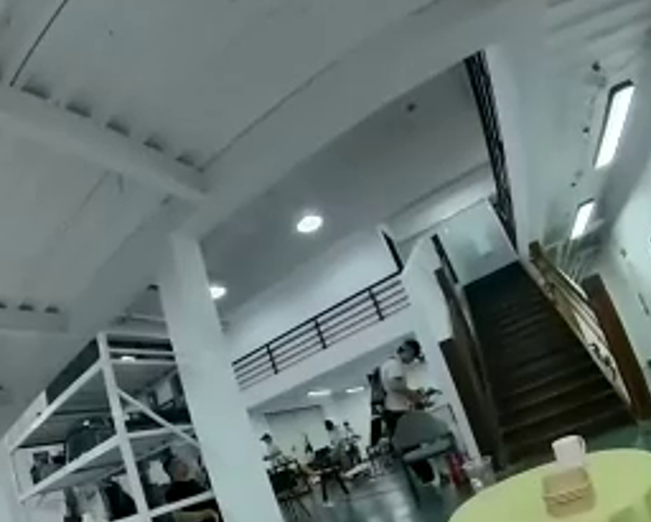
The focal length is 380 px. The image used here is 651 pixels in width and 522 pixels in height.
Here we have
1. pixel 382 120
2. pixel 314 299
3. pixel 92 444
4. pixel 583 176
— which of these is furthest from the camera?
pixel 314 299

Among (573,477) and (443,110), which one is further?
(443,110)

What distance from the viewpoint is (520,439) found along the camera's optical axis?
2.99m

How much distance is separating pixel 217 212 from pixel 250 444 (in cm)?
143.4

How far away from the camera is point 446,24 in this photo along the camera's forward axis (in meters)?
1.82

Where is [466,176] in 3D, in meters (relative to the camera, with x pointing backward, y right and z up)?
(-8.279, 3.008, 1.909)

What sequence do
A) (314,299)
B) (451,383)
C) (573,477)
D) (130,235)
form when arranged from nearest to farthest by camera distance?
(573,477) < (130,235) < (451,383) < (314,299)

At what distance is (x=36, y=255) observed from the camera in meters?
2.40

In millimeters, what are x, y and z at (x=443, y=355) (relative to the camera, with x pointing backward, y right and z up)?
(-3257, 1058, -807)

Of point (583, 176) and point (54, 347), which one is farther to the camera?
point (583, 176)

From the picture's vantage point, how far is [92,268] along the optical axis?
9.134 feet

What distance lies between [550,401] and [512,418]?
0.42 m

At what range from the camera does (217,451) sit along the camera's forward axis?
1886 millimetres

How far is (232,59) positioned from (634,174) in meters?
4.00

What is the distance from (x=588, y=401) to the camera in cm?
285.9

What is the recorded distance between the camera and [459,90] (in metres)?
6.28

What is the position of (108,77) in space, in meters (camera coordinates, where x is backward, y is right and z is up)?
(-1.681, -0.984, 0.888)

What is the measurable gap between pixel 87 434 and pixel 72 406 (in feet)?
0.85

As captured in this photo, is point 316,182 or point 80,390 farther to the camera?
point 316,182

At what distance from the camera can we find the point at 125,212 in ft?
8.12

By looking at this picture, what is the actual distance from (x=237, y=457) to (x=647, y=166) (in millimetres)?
4388

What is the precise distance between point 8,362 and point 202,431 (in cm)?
291.9

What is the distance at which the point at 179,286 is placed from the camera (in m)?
2.31
